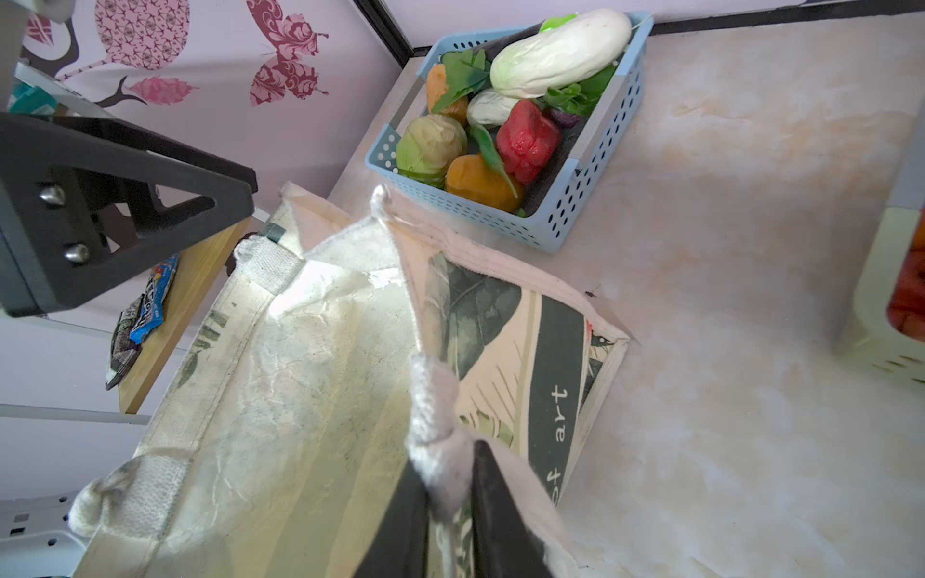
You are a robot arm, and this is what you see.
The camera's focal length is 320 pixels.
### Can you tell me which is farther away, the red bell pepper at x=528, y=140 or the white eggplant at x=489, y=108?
white eggplant

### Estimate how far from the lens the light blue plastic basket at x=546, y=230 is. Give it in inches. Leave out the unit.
11.6

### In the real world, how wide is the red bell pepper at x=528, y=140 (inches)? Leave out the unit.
2.3

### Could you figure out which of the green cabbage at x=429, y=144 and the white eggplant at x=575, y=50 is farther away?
green cabbage

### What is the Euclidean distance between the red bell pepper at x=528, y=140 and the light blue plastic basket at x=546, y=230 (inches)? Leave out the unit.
3.4

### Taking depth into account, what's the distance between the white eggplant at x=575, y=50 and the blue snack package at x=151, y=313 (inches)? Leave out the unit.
22.7

